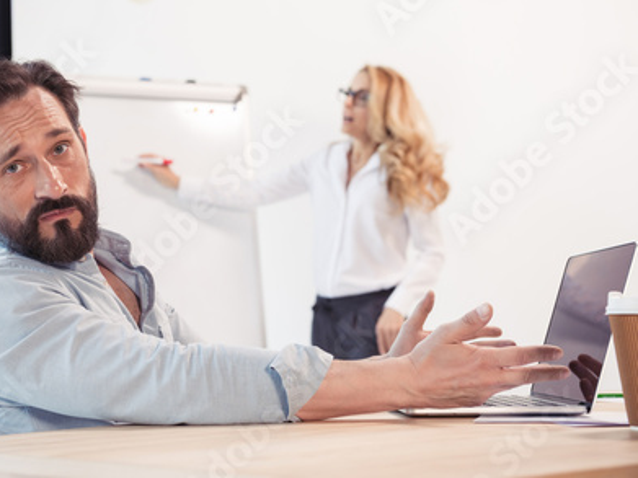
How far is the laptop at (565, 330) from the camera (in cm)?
127.8
